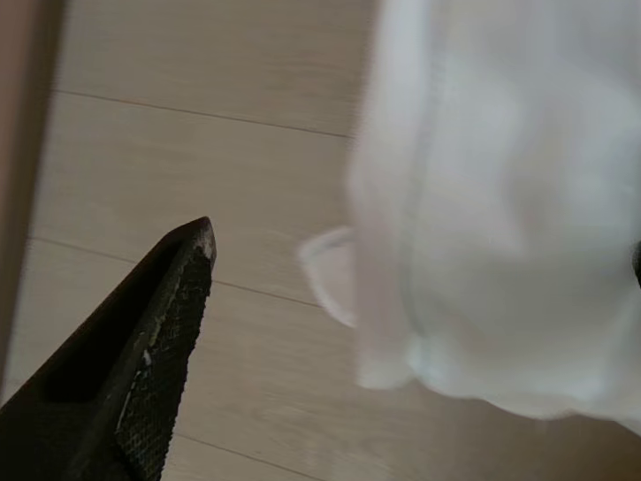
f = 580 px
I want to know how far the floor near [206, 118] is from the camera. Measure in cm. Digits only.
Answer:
70.3
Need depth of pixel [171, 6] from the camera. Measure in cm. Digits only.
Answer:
72.5
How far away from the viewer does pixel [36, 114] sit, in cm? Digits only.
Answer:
77.8
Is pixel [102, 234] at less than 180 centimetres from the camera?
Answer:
Yes
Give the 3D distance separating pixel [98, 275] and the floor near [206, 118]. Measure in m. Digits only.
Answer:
0.240
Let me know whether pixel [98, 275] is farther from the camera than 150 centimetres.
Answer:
No
